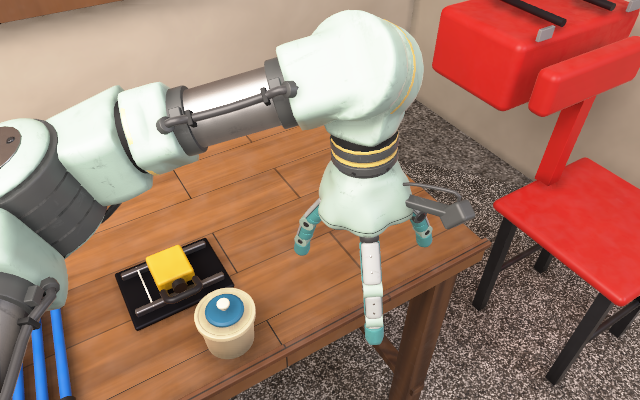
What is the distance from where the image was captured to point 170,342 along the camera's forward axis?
0.803 m

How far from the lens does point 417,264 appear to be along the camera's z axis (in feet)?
3.044

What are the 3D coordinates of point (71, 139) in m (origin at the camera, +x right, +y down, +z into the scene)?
(-0.181, -0.044, 0.356)

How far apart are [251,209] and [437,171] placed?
4.700 feet

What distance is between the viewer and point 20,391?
72.1 centimetres

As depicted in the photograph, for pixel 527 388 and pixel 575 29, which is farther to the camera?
pixel 527 388

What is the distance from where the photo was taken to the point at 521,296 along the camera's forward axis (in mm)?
1759

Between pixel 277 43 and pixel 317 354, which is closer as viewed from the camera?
pixel 317 354

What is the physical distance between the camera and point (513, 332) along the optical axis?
5.412ft

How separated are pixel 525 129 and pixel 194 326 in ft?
5.996

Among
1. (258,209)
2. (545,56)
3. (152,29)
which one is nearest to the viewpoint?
(258,209)

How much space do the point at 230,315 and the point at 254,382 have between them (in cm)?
13.6

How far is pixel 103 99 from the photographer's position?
37.6 cm

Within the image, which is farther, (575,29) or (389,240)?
(575,29)

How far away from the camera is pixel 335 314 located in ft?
2.771

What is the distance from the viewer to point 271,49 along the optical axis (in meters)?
2.210

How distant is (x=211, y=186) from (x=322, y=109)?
0.773 metres

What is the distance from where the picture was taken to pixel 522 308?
1721 mm

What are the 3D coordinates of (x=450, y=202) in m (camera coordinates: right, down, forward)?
(0.567, 0.011, 2.124)

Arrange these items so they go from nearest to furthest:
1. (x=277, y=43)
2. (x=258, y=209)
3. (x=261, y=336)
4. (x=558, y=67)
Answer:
(x=261, y=336) → (x=258, y=209) → (x=558, y=67) → (x=277, y=43)

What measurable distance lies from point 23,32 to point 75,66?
0.645 ft

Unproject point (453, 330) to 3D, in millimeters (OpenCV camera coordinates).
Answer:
(452, 442, 1654)

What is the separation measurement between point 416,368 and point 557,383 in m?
0.603
